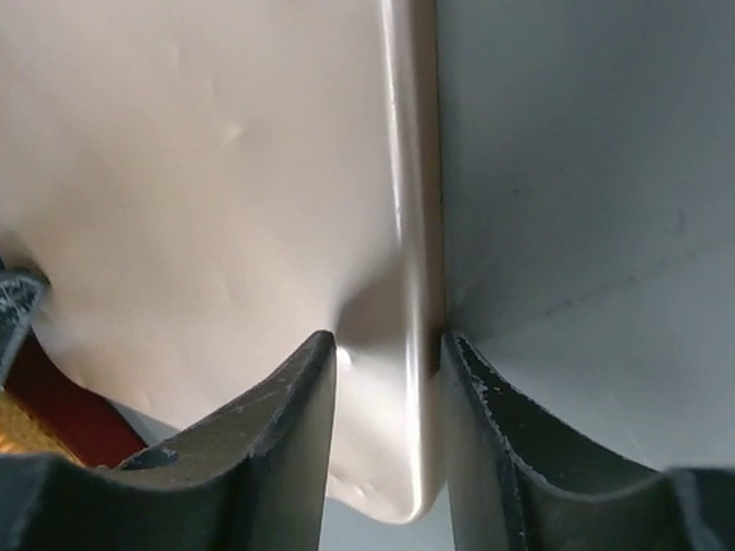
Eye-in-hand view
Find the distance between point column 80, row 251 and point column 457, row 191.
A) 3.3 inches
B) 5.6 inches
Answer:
B
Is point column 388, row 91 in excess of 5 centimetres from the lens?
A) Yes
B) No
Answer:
A
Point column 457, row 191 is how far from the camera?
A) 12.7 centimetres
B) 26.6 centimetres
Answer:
A
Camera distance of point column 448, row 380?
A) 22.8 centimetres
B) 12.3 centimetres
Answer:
B
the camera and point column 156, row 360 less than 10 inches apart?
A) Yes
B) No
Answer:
A
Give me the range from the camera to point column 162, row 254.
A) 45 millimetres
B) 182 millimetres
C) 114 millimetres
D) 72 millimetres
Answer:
B
